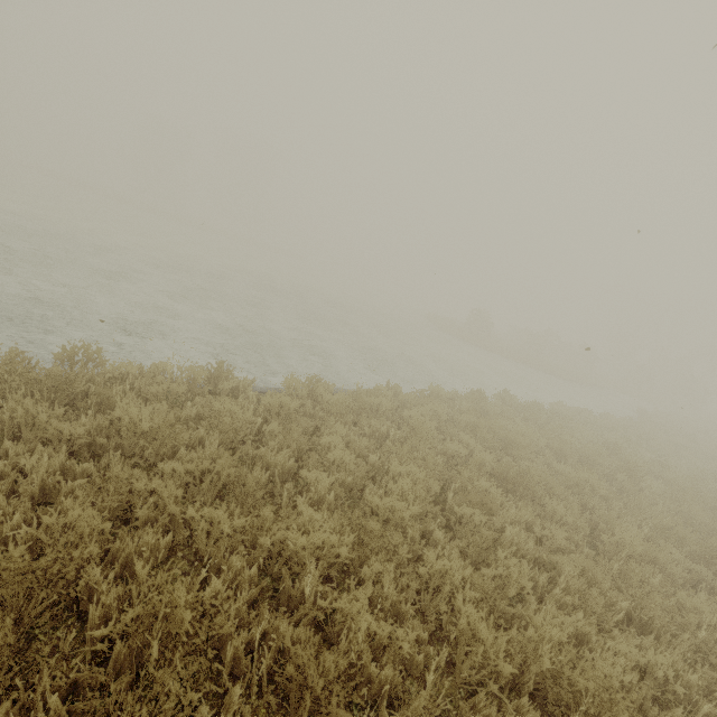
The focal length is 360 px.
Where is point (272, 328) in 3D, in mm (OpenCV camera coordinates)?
(-3106, -1076, 12992)

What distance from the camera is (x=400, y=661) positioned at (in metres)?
3.08

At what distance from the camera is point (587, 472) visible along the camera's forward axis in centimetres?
803

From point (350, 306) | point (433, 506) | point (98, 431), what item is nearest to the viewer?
point (98, 431)

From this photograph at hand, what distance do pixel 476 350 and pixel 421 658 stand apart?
2556 cm

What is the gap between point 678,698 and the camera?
148 inches

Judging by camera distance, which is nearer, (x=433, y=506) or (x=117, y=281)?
(x=433, y=506)

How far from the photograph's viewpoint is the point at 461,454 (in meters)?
7.02

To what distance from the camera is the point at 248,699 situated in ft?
8.41

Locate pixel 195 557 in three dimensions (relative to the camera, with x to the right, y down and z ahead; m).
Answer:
(-1.57, 1.92, 3.46)

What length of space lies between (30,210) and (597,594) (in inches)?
1117

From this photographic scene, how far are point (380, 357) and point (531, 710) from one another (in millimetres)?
11853

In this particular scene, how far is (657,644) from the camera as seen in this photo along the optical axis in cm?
403

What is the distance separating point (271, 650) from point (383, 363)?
1134 cm

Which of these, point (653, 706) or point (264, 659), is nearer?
point (264, 659)

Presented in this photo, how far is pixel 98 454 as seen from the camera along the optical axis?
14.0 ft

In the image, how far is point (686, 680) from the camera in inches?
145

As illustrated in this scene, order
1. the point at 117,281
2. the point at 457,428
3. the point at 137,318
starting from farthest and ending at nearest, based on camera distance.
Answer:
the point at 117,281 > the point at 137,318 > the point at 457,428

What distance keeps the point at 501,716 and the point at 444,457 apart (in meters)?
3.96

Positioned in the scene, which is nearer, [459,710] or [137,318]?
[459,710]

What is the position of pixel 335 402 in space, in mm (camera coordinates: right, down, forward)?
(-425, 818, 6629)
